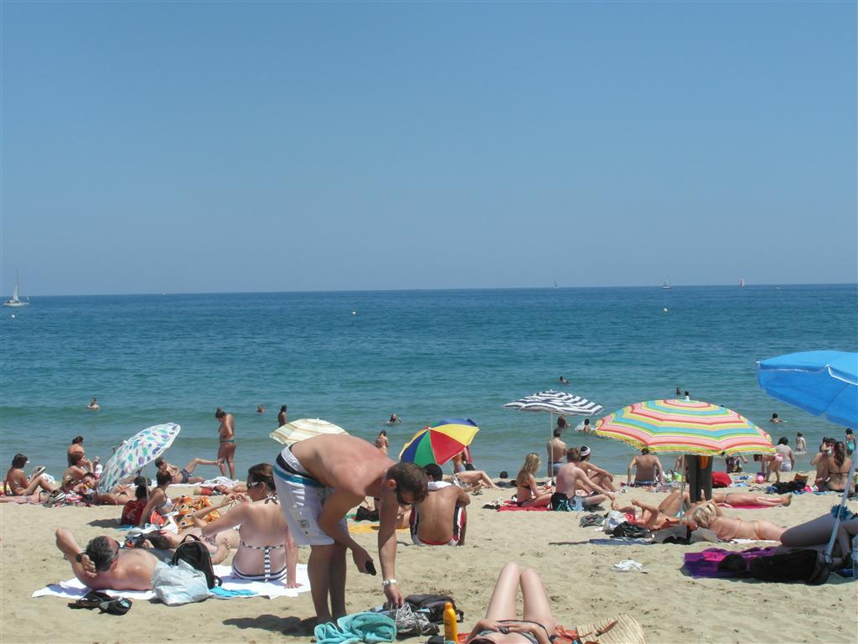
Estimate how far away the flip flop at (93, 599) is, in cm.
1060.0
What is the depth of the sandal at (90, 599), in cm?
1060.0
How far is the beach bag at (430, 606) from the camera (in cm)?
865.0
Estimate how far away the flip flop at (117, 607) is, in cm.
925.0
